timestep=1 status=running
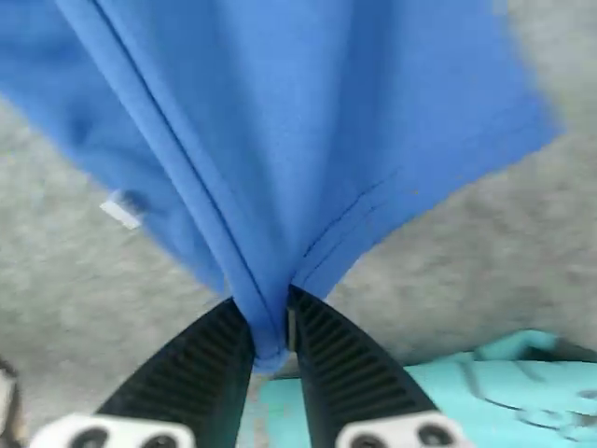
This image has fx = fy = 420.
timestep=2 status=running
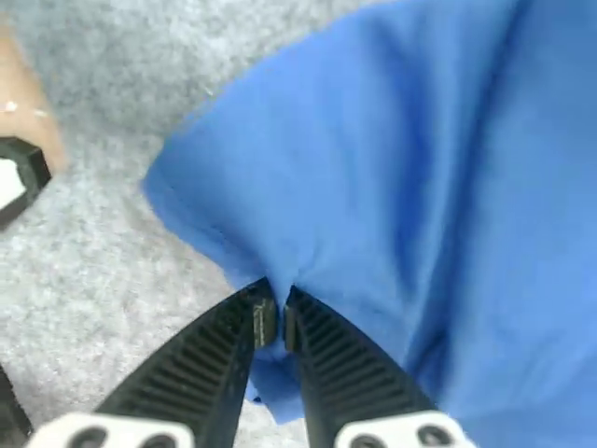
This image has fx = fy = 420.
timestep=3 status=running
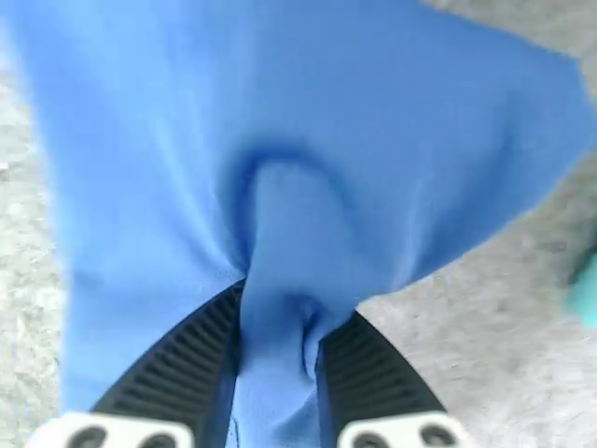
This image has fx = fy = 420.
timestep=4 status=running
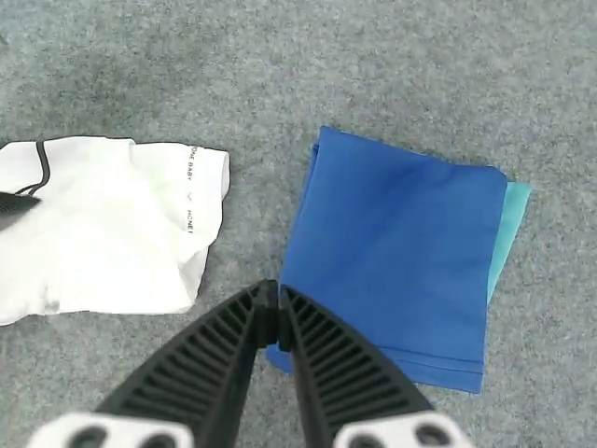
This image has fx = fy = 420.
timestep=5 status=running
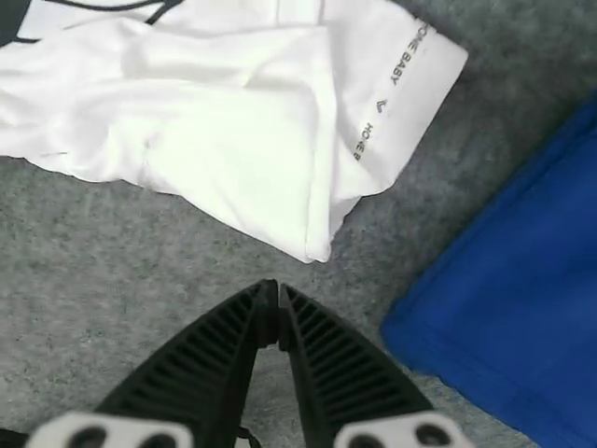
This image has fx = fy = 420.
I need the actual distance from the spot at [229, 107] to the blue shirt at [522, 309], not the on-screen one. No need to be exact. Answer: 17 centimetres
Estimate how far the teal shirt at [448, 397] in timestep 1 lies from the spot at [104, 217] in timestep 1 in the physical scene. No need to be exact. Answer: 17 centimetres
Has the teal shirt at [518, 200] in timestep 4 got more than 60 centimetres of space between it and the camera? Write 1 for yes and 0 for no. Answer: 0
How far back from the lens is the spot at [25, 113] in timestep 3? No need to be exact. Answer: 15 centimetres
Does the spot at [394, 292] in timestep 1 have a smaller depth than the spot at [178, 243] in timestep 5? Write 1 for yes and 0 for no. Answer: 1
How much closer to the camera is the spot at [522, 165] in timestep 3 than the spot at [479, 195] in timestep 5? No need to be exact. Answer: 7 centimetres
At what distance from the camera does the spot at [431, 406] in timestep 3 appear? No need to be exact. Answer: 8 centimetres
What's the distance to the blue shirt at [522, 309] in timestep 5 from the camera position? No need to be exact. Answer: 21 centimetres
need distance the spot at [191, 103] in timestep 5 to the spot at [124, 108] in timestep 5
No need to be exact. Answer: 3 centimetres
